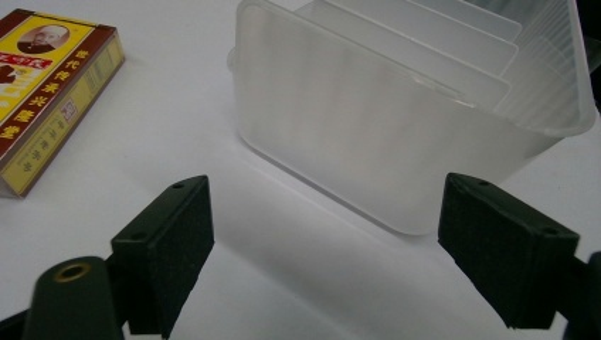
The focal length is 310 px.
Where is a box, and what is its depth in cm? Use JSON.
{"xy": [50, 85], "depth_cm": 15.6}
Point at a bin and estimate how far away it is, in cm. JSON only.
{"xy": [397, 121], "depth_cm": 11.1}
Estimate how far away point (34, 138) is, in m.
0.142
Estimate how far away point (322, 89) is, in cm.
11.9
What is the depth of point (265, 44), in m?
0.117
